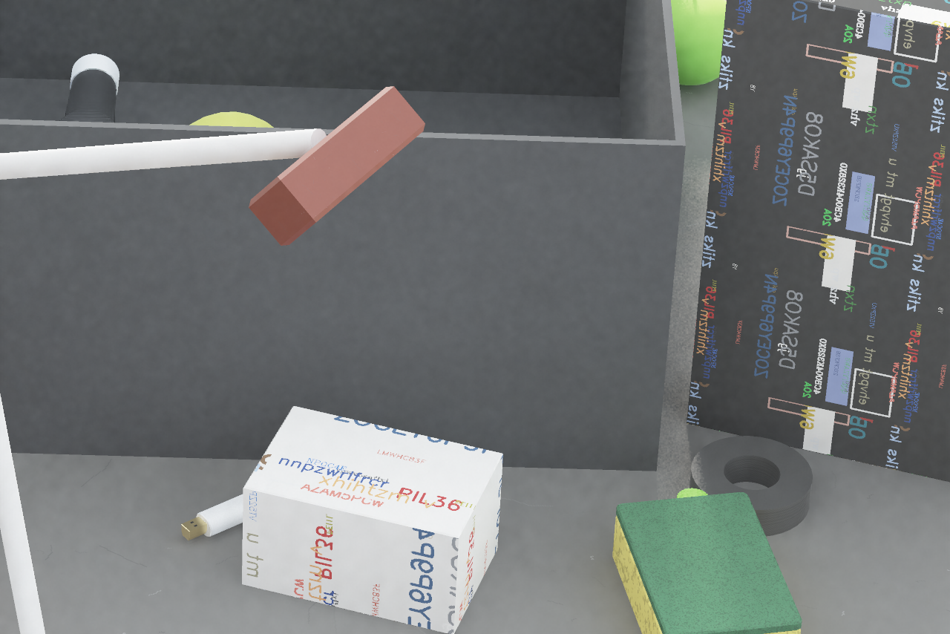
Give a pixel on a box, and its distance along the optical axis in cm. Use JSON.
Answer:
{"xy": [371, 519], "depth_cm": 209.6}

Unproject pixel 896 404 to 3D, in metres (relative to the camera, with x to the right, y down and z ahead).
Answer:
(0.238, 0.050, 2.235)

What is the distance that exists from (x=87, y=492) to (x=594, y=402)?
11.35 inches

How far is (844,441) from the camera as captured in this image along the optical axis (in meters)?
2.260

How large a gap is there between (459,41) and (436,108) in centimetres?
4.6

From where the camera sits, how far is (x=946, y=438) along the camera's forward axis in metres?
2.237

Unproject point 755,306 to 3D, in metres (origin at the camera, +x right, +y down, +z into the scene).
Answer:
(0.158, -0.006, 2.228)

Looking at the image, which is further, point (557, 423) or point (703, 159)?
point (703, 159)

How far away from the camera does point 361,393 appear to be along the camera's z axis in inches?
87.27

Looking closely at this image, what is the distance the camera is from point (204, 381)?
2210mm

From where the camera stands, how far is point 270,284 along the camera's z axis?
2.173m

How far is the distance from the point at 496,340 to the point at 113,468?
0.753 ft

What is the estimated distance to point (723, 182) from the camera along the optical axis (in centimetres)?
218.9

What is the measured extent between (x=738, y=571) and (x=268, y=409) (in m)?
0.289

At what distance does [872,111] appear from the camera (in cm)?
213.5

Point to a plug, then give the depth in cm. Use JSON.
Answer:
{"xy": [214, 519], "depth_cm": 217.8}

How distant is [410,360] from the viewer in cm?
220.4

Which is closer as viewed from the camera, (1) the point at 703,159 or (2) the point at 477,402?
(2) the point at 477,402
